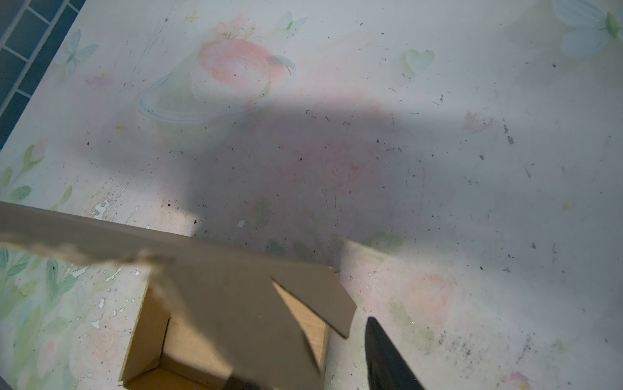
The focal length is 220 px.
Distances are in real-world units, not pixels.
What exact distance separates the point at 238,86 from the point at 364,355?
14.40 inches

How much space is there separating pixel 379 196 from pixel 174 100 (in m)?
0.353

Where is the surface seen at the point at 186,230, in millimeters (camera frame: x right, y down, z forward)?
(-176, 33, 293)

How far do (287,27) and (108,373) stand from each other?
1.654ft

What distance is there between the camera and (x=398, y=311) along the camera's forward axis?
218mm

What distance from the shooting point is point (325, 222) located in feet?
0.832

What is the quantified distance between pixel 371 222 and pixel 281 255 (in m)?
0.109

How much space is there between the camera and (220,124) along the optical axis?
1.055 feet

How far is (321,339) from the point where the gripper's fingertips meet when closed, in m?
0.153

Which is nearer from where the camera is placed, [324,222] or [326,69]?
[324,222]

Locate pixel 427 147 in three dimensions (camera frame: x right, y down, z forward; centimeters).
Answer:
(12.5, -6.0, 24.7)

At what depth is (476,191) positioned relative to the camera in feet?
0.742

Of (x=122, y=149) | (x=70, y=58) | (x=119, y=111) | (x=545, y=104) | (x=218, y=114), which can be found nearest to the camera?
(x=545, y=104)

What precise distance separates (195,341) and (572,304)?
0.376m

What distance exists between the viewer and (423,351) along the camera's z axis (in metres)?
0.206

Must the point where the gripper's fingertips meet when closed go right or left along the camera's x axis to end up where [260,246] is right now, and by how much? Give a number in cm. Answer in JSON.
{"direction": "left", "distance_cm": 6.7}

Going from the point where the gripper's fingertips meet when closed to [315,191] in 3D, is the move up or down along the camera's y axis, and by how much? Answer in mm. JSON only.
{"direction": "up", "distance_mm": 65}

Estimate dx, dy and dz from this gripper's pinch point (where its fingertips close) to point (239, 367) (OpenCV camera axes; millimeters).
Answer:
(-25, 0, -22)

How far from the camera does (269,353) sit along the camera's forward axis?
8.1 cm

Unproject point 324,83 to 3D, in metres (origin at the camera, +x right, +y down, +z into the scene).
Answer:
(0.010, -0.154, 0.298)

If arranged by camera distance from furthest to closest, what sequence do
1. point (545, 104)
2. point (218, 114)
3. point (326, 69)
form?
point (218, 114) > point (326, 69) > point (545, 104)

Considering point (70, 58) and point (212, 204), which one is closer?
point (212, 204)

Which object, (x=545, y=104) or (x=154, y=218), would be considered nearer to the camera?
(x=545, y=104)

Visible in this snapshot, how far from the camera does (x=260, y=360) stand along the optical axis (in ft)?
0.232

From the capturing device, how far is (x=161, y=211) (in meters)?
0.311

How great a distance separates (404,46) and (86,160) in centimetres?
52.5

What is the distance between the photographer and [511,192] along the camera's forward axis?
21.9 cm
